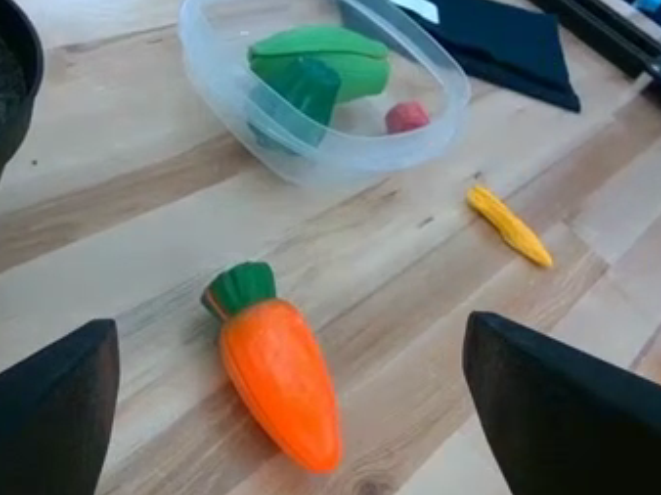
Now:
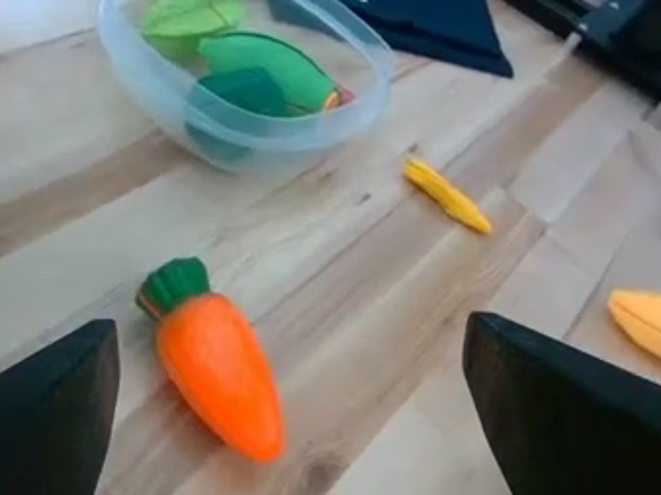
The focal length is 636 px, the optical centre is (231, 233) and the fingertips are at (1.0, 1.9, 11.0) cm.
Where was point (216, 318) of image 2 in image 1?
[282, 325]
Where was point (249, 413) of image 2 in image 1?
[308, 423]
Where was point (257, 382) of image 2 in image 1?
[318, 392]
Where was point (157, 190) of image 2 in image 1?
[223, 193]
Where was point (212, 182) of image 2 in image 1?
[276, 191]
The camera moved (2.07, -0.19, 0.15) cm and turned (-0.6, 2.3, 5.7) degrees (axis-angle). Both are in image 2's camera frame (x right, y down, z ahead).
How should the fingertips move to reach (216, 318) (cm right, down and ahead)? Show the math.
In image 1: (282, 325)
Lens distortion: small
Corrected for the turn = (282, 325) rotated by (0.6, -2.3, -5.7) degrees = (265, 314)
Disparity in x = 265 − 216 = 49 px
Pixels from centre = 265 − 231 = 34 px
Depth = (focal length × move right − pixels from centre × move ahead) / disparity = (636 × 2.07 − 34 × 0.15) / 49 = (1316.52 − 5.1) / 49 = 1311.42 / 49 = 26.8 cm
Right of the camera = (x − centre x) × depth / focal length = (216 − 231) × 26.8 / 636 = -0.6 cm
Down from the camera = (y − centre y) × depth / focal length = (318 − 233) × 26.8 / 636 = 3.6 cm
Offset = (right, down, depth) − fingertips = (-0.6, 3.6, 26.8) − (1.0, 1.9, 11.0) = (-1.6, 1.7, 15.8) cm
Between the fingers? no
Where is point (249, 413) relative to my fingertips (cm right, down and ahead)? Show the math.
In image 1: (308, 423)
Lens distortion: small
Corrected for the turn = (308, 423) rotated by (0.6, -2.3, -5.7) degrees = (300, 408)
Disparity in x = 300 − 249 = 51 px
Pixels from centre = 300 − 231 = 69 px
Depth = (focal length × move right − pixels from centre × move ahead) / disparity = (636 × 2.07 − 69 × 0.15) / 51 = (1316.52 − 10.35) / 51 = 1306.17 / 51 = 25.6 cm
Right of the camera = (x − centre x) × depth / focal length = (249 − 231) × 25.6 / 636 = 0.7 cm
Down from the camera = (y − centre y) × depth / focal length = (413 − 233) × 25.6 / 636 = 7.2 cm
Offset = (right, down, depth) − fingertips = (0.7, 7.2, 25.6) − (1.0, 1.9, 11.0) = (-0.3, 5.3, 14.6) cm
Between the fingers? no
